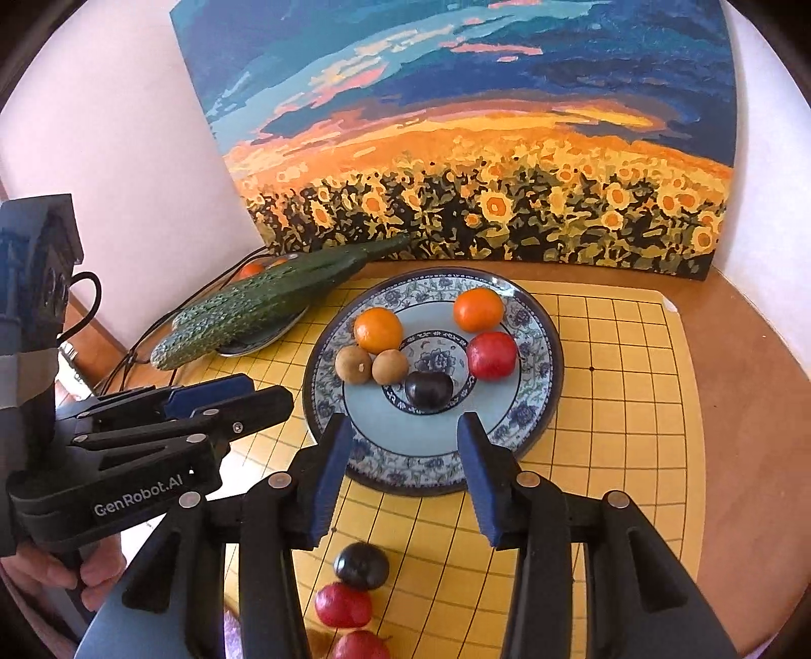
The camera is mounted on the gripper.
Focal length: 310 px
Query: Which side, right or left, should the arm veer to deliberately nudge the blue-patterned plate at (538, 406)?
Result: right
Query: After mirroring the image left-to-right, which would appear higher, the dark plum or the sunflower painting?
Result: the sunflower painting
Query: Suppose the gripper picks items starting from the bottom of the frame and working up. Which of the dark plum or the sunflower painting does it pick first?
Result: the dark plum
